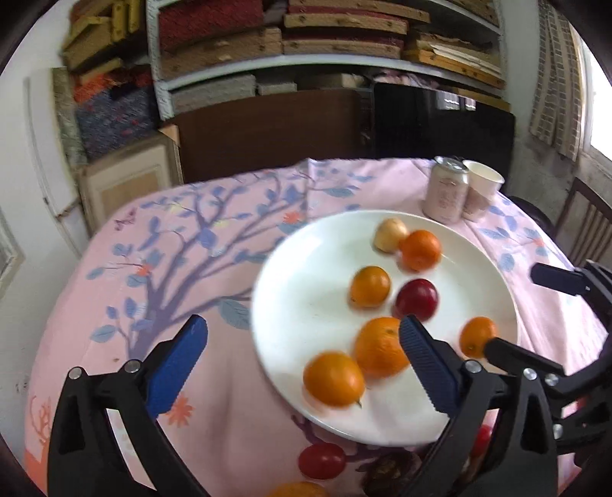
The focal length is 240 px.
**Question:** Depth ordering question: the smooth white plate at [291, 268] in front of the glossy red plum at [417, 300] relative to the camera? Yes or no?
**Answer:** No

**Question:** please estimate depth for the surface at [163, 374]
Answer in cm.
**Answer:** 6.5 centimeters

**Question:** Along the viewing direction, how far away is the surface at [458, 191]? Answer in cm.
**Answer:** 27.4 centimeters

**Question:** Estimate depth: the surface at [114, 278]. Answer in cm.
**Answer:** 26.5 centimeters

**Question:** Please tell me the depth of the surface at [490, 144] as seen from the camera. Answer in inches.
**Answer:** 34.7 inches

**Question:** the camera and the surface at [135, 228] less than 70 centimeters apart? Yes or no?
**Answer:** Yes

